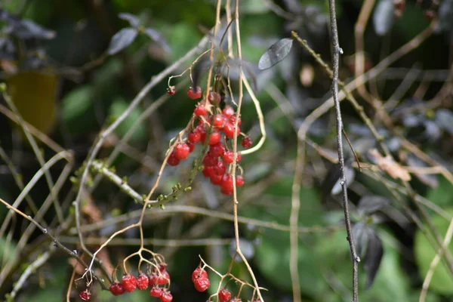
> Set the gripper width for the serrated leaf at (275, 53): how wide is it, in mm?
9 millimeters.
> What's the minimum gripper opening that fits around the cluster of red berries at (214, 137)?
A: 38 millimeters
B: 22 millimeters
A
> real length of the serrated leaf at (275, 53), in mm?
23 millimeters.
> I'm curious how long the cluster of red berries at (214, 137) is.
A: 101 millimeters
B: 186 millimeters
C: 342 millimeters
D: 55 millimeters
D
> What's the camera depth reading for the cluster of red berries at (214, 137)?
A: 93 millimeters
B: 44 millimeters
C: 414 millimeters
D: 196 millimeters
C
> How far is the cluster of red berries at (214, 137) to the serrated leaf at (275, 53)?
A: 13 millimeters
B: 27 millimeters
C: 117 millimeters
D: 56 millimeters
D
